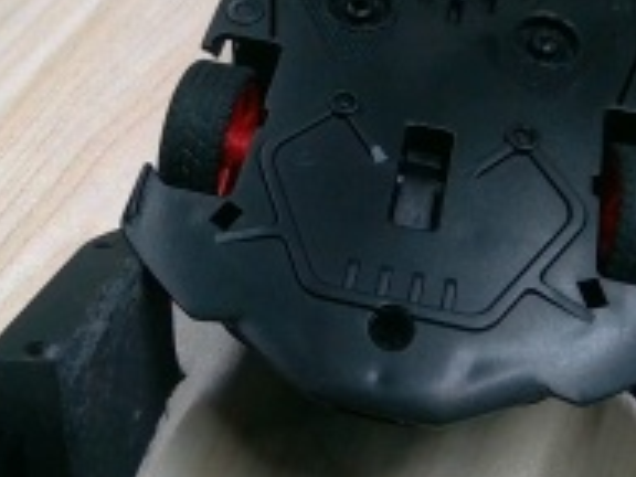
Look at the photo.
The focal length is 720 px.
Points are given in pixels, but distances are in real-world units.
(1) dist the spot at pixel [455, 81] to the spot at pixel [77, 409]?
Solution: 5.5 centimetres
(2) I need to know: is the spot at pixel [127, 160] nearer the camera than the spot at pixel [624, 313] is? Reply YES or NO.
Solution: NO
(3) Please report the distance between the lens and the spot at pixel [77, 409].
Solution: 6.8 centimetres
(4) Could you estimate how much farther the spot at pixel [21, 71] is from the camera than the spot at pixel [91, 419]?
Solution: 8.3 centimetres
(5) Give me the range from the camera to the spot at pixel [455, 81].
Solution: 8.6 centimetres
